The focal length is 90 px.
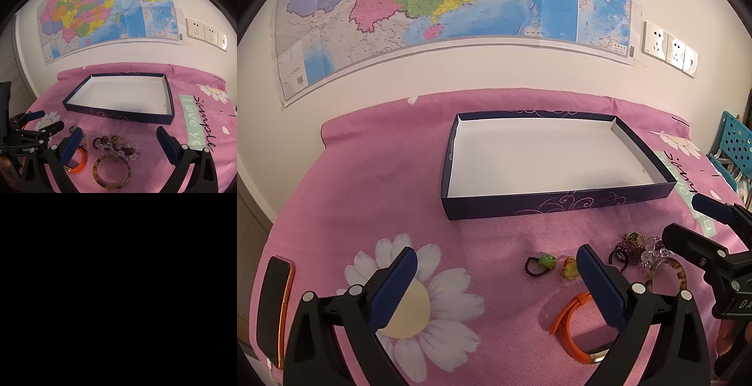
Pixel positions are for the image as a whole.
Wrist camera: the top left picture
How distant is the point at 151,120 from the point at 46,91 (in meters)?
0.566

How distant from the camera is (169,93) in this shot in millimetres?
206

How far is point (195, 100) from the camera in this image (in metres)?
0.195

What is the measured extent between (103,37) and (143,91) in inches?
12.07

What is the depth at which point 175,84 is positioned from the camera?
0.881ft

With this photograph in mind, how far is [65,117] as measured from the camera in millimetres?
234

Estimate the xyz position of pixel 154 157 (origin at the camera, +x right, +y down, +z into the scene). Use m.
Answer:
(0.060, 0.093, 0.125)

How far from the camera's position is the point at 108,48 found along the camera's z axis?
363 mm

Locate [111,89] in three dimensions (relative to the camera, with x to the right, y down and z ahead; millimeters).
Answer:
(-24, -44, 298)

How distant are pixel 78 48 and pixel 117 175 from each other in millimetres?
547

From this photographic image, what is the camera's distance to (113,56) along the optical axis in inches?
15.00

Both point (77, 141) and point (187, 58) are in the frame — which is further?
point (187, 58)

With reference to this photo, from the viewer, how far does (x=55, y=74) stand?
586mm

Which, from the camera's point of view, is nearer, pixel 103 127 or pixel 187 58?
pixel 103 127

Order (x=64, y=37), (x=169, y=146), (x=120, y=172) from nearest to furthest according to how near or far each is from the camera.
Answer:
1. (x=169, y=146)
2. (x=120, y=172)
3. (x=64, y=37)

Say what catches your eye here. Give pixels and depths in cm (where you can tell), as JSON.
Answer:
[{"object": "tortoiseshell bangle", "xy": [111, 171]}, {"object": "map", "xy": [103, 22]}, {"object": "orange wristband", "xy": [80, 165], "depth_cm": 12.0}]

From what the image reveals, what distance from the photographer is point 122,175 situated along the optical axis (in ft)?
0.363

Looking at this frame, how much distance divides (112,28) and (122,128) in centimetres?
38.4
